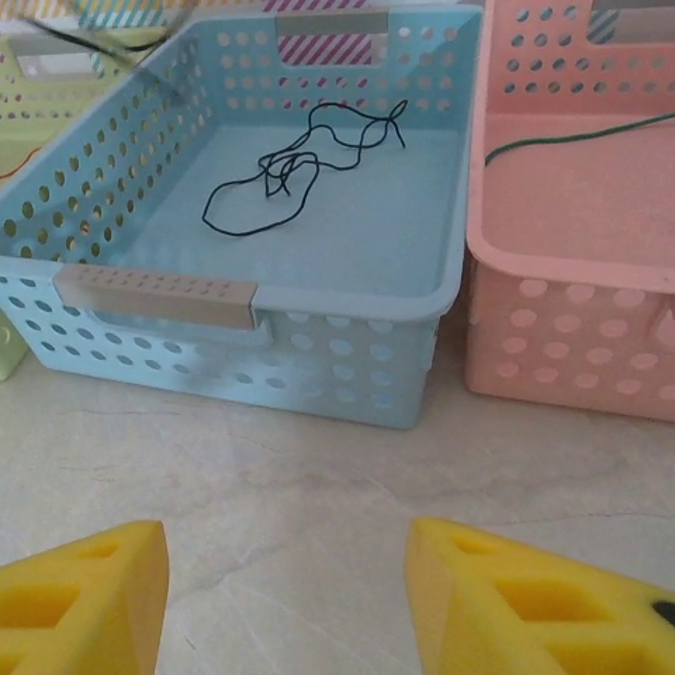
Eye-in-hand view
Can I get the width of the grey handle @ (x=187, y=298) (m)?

roughly 0.017 m

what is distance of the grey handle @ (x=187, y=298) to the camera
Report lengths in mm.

roughly 189 mm

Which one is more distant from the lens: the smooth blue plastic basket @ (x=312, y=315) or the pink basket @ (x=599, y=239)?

the pink basket

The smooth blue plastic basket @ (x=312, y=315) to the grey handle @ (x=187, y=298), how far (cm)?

roughly 4.3 cm

